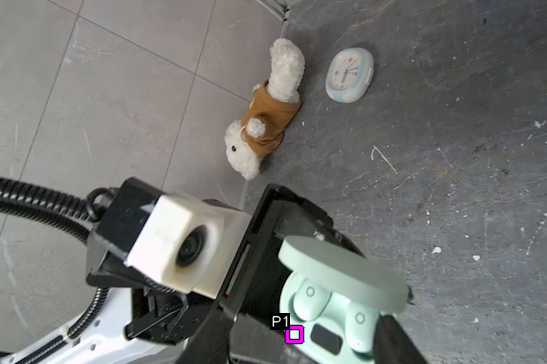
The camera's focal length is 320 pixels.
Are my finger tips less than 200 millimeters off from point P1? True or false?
true
